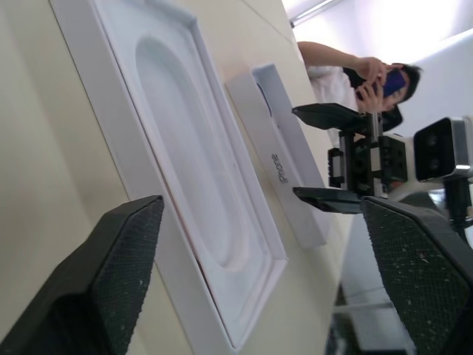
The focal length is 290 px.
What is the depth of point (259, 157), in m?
0.297
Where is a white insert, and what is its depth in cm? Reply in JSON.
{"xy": [259, 94], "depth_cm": 28.5}
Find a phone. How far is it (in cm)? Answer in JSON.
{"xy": [395, 79], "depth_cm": 98.3}
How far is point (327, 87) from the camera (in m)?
1.075
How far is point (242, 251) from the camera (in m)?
0.195
